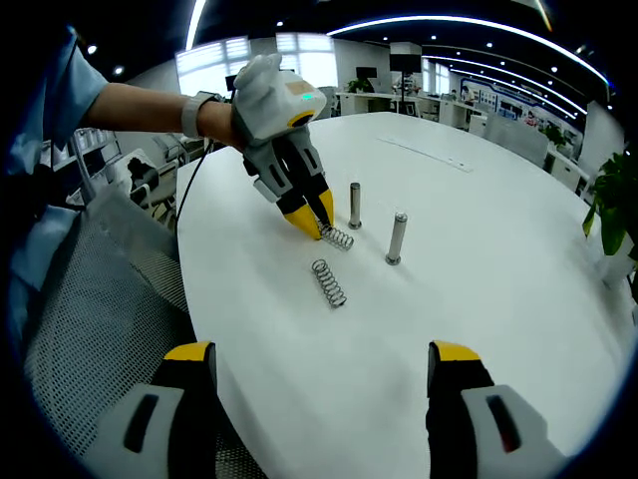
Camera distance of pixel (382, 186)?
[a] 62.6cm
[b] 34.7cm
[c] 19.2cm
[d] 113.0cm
b
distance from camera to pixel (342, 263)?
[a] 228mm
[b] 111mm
a
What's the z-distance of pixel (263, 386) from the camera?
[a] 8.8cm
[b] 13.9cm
b
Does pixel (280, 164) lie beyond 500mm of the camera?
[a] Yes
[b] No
b
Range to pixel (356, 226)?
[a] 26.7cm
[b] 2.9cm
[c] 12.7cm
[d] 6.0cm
a
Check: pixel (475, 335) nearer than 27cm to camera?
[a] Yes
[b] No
a
